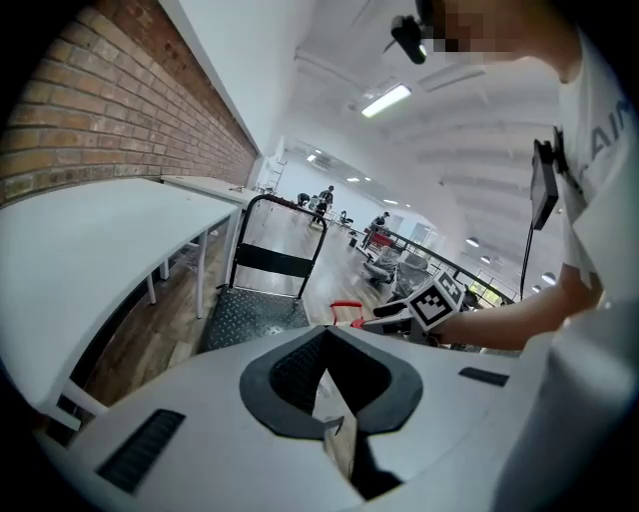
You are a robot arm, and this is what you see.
distance camera the spot at pixel column 199, row 232
(in cm) Digits only. -> 31.3
How far does the camera sit from the spot at pixel column 252, row 236, in cm? Digits only. -> 235.4
Estimate the distance that separates the spot at pixel column 252, row 236 and the spot at pixel column 443, row 169. (in cm) Digits only. -> 546.7
camera to the spot at pixel column 218, row 339 distance pls
(in cm) Digits only. -> 58.1
What is the true 3D distance from the spot at pixel column 283, row 307 to the spot at pixel column 218, row 339, in cm? Digits only. -> 46.9
